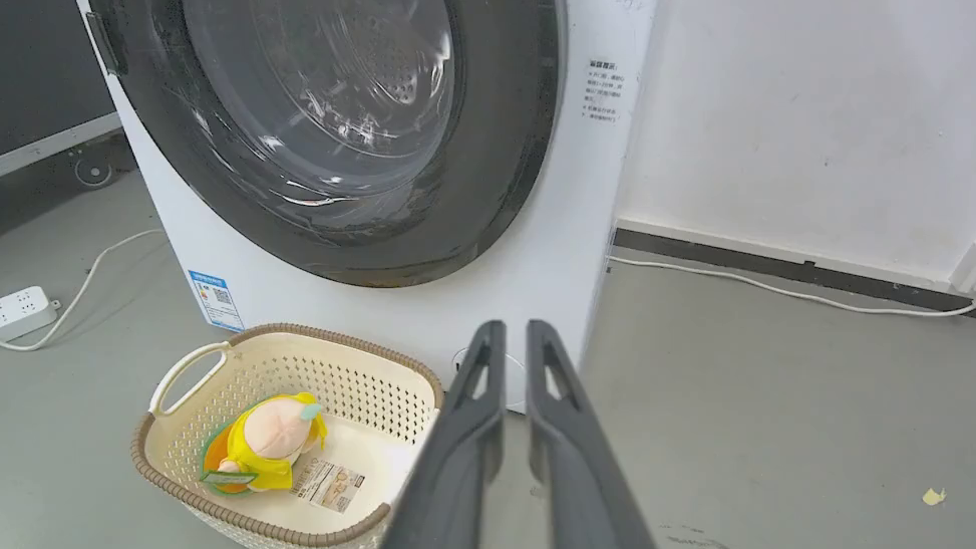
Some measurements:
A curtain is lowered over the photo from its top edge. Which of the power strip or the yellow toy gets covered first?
the power strip
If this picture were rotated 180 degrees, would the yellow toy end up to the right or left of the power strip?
left
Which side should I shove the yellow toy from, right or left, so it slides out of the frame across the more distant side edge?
left
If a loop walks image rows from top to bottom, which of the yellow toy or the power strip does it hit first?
the power strip
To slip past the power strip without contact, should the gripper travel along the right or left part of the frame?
right
